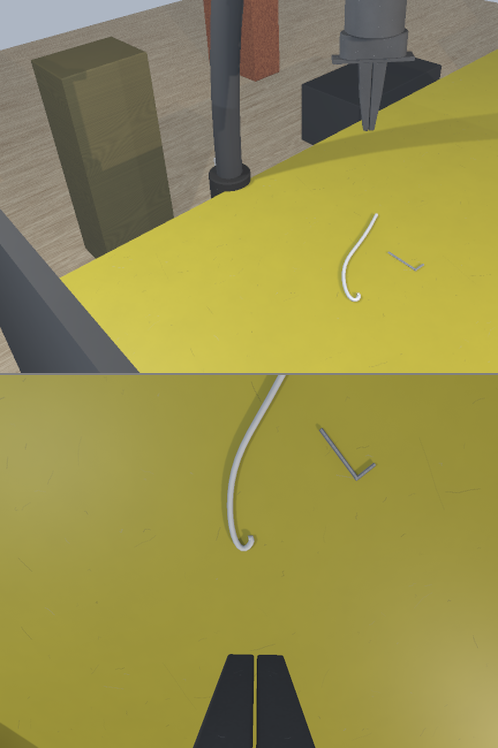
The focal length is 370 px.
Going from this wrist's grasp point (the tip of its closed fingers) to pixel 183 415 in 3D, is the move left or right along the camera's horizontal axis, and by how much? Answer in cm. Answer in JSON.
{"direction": "left", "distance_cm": 6.1}

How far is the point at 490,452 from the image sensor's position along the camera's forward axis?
0.35 metres

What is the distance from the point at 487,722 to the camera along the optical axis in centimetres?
46.0

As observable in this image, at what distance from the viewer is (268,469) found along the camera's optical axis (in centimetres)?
35.4

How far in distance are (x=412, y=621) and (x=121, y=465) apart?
0.34 m

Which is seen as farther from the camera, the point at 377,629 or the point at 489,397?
the point at 377,629

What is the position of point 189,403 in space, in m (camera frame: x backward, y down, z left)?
(-0.335, -0.142, 0.053)

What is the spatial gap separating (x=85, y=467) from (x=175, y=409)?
10.4 centimetres

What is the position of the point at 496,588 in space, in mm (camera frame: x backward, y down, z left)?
(-396, 28, -262)

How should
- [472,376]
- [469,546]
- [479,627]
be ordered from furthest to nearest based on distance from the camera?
[479,627] → [469,546] → [472,376]

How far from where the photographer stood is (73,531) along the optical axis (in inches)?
14.87

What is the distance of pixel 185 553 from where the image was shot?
38.5 cm

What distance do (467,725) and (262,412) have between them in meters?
0.44

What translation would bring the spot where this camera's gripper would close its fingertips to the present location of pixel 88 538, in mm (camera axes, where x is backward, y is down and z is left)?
(-278, -53, 165)

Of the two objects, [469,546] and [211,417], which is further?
[469,546]

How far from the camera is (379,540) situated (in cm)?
37.8

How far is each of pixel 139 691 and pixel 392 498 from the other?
357mm

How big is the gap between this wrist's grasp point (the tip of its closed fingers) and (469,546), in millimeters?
359

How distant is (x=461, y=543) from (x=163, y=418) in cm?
31.8

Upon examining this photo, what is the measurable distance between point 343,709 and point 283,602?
16.4 centimetres

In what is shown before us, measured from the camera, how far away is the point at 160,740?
474 millimetres

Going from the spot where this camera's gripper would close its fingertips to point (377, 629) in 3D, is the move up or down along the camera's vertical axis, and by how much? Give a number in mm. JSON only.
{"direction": "down", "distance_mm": 46}

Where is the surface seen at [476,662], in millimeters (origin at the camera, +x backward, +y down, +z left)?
(-429, 116, -262)

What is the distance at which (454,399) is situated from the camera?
0.33 metres

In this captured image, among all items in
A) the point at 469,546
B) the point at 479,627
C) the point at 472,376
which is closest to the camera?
the point at 472,376

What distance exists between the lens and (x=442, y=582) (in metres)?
0.39
